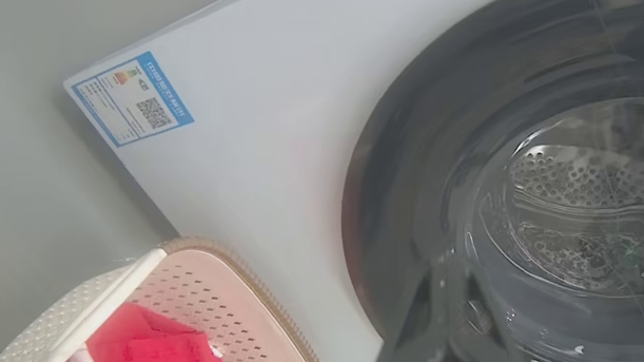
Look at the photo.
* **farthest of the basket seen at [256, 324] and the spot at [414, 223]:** The basket seen at [256, 324]
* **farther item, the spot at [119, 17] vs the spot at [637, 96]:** The spot at [119, 17]
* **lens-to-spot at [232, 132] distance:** 19.9 in
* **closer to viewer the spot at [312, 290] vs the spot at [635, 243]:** The spot at [635, 243]
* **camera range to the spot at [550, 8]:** 12.2 in
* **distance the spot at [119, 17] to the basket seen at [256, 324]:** 15.1 in
